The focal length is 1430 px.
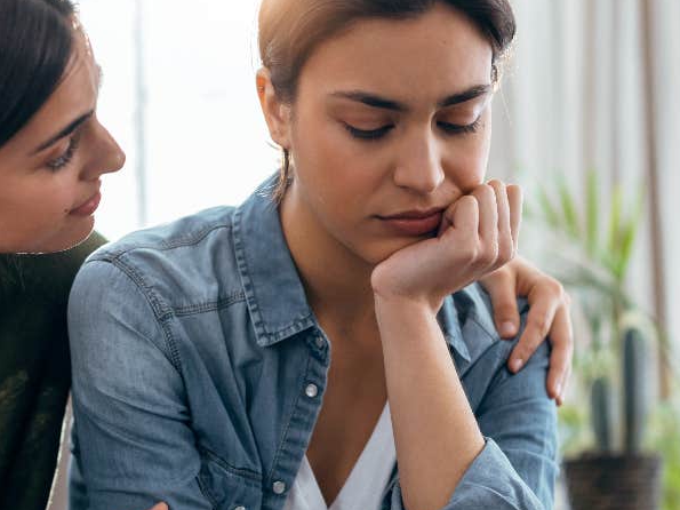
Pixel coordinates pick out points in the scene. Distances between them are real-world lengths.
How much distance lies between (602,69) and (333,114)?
215 cm

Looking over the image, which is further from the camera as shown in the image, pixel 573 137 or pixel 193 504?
pixel 573 137

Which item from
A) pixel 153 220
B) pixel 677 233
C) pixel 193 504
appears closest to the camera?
pixel 193 504

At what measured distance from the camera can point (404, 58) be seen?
1269mm

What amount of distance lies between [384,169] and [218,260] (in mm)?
209

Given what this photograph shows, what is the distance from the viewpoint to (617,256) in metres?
2.87

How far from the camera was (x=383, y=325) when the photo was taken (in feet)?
4.36

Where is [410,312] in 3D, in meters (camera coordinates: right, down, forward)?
(0.07, 0.05, 1.32)

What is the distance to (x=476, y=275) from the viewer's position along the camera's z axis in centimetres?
132

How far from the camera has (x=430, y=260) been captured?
1.31 meters

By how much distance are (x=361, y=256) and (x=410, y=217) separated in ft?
0.27

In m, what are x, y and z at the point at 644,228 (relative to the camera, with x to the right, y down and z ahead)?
(0.68, -0.06, 3.24)

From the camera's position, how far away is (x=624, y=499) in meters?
2.58

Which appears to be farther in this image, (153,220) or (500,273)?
(153,220)

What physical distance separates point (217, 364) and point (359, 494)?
18 cm

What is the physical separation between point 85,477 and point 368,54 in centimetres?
47

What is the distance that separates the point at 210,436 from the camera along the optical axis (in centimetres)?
132

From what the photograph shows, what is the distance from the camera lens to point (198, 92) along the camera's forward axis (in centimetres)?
491

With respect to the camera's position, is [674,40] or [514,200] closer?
[514,200]

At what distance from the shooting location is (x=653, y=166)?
10.8 feet

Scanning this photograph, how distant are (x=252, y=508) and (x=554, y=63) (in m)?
2.31

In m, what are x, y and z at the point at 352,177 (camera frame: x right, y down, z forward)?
(0.01, -0.07, 1.31)

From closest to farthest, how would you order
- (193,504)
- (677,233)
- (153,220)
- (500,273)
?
(193,504), (500,273), (677,233), (153,220)
